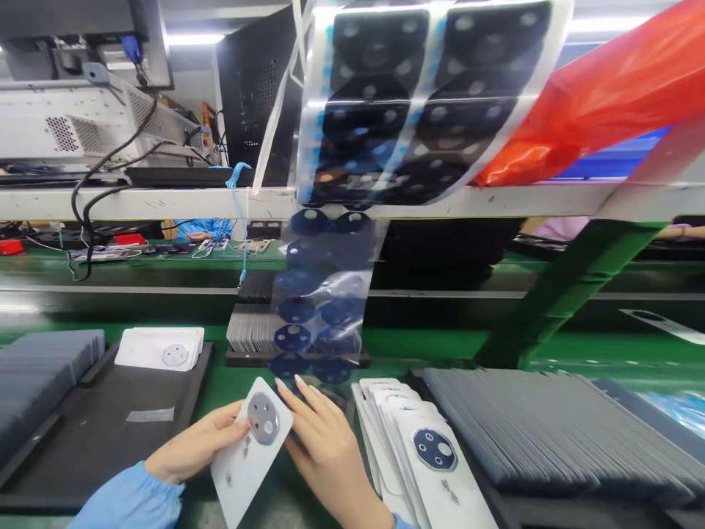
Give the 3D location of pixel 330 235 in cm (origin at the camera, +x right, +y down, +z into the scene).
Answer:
(-2.9, -5.1, 31.8)

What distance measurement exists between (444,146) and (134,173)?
41.9cm

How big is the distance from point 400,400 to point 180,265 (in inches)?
40.29

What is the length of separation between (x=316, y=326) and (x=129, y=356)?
0.441 metres

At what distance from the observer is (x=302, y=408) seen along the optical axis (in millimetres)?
276

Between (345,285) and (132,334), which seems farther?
(132,334)

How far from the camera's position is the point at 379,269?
1193 millimetres

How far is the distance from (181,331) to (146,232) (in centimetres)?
132.0

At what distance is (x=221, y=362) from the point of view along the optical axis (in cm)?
44.1

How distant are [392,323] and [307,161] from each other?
0.891 m

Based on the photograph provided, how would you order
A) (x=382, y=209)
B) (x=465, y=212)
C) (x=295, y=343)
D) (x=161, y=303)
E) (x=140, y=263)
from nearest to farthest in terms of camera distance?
(x=295, y=343), (x=382, y=209), (x=465, y=212), (x=161, y=303), (x=140, y=263)

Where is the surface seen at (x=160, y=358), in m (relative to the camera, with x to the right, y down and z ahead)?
(-0.384, 0.265, 0.386)

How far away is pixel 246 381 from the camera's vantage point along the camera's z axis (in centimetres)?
44.3

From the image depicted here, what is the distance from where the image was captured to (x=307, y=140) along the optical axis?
16.3 cm

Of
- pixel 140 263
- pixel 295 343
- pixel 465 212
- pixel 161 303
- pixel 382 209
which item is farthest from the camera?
pixel 140 263

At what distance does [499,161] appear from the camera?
0.360m

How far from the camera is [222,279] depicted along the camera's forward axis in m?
1.131

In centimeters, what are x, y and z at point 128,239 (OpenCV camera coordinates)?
(-117.2, -18.8, 96.0)

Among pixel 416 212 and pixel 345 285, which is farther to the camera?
pixel 416 212

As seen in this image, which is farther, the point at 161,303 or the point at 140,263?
the point at 140,263

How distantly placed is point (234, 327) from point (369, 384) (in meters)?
0.291

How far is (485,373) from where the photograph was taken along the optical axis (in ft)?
1.654

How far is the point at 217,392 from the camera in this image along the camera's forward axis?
0.376 m
